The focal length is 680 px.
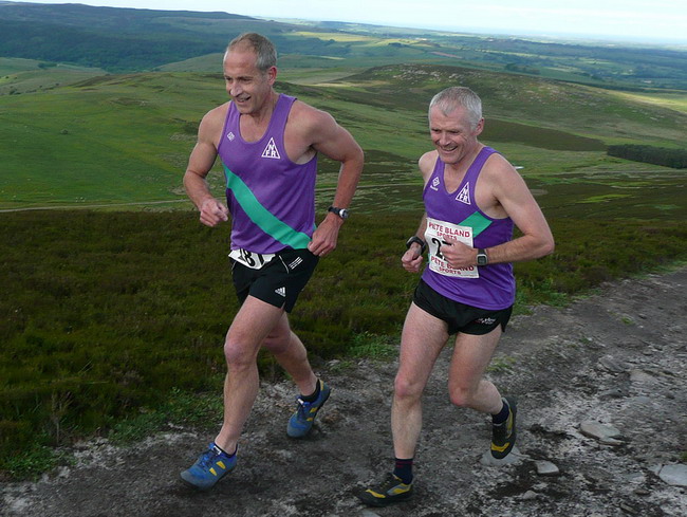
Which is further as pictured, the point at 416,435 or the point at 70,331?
the point at 70,331

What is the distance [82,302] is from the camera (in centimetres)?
1072

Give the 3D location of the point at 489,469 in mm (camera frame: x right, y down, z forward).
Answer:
(1246, 1800, 5750)

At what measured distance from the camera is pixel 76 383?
6492 mm

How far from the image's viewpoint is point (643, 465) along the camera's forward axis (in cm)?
593

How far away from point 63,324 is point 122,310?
1116 mm

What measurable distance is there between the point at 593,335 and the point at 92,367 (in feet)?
22.4

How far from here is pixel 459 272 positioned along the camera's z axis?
5.33 meters

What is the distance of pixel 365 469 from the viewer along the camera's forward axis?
223 inches

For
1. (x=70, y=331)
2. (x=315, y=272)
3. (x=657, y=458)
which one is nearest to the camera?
(x=657, y=458)

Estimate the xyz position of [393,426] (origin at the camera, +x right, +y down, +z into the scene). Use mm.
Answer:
(397, 1328, 5336)

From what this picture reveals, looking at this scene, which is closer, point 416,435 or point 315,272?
point 416,435

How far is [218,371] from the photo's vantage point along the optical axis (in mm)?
7422

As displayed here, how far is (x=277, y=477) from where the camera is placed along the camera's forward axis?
5438 millimetres

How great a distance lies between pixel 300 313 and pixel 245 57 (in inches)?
205

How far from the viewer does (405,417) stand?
529 cm

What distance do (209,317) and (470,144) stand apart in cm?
567

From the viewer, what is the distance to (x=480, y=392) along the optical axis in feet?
18.2

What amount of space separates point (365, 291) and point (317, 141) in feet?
20.7

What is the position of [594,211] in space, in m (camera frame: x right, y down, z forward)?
(24.28, -4.50, 65.31)

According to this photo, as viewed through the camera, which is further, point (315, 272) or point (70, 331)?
point (315, 272)

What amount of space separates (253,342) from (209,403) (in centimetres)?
164

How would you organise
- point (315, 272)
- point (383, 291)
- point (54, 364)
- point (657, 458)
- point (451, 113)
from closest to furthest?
point (451, 113) < point (657, 458) < point (54, 364) < point (383, 291) < point (315, 272)
